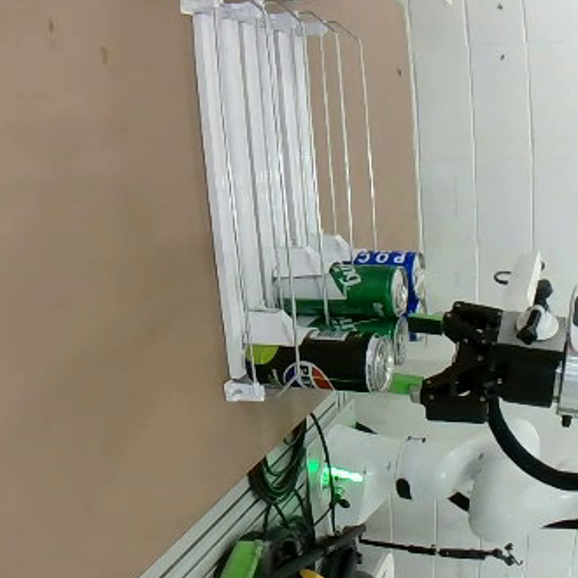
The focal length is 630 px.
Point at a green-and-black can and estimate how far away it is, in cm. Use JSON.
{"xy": [361, 291], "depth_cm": 62.3}
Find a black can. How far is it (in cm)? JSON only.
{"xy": [349, 361], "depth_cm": 56.1}
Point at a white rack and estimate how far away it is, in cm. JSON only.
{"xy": [256, 48], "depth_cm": 59.1}
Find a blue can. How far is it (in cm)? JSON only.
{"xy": [405, 258], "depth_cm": 67.7}
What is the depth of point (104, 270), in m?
0.435
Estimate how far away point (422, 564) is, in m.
2.435
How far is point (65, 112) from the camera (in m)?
0.380
